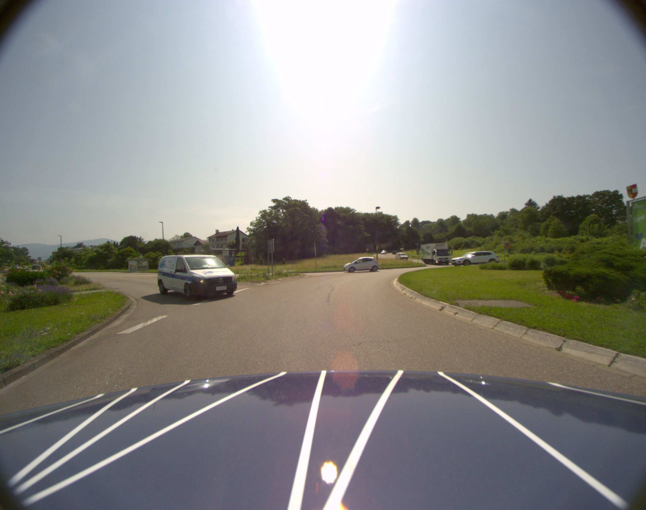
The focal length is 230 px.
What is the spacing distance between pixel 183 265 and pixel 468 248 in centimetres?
8813

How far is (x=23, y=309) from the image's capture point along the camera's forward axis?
7700 millimetres

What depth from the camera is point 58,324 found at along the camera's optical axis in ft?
19.8

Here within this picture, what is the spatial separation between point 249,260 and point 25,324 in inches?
1987

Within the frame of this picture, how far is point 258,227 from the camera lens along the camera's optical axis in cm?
6892

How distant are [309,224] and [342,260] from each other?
21.2 metres

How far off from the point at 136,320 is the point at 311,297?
5.61 metres

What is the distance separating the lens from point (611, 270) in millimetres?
5859

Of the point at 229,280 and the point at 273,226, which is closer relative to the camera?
the point at 229,280

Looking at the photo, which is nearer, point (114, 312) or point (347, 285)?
point (114, 312)

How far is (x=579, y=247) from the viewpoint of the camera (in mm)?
38573

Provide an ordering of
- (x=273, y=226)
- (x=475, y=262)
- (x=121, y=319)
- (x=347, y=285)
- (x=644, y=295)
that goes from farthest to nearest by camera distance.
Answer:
(x=273, y=226)
(x=475, y=262)
(x=347, y=285)
(x=121, y=319)
(x=644, y=295)

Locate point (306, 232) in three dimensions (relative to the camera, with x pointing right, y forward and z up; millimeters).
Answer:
(-5509, 70601, 7785)

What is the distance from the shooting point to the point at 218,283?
9075 mm

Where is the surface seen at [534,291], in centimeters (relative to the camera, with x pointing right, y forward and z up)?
(715, 771, -116)

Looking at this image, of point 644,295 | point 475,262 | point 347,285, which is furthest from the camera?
point 475,262

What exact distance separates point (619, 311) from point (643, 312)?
33 cm

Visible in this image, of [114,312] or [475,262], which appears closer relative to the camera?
[114,312]

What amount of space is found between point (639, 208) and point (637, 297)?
8872 mm

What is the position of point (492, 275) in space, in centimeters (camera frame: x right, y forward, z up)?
(929, 1256, -98)

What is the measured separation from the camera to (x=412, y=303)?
750cm

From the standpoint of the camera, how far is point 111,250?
206 feet

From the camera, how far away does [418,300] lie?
24.4ft
